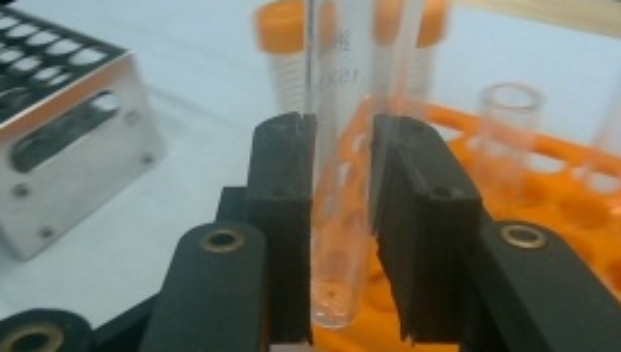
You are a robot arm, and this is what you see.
[request] Between point column 583, row 32 and point column 73, row 188, what's closest to the camera?
(A) point column 73, row 188
(B) point column 583, row 32
[reply] (A)
[request] Between point column 18, row 292 and point column 202, row 88, what's closest to the camera?
(A) point column 202, row 88
(B) point column 18, row 292
[reply] (B)
[request] Between point column 30, row 212 and point column 408, row 241, what's closest to the camera?
(A) point column 408, row 241
(B) point column 30, row 212
[reply] (A)
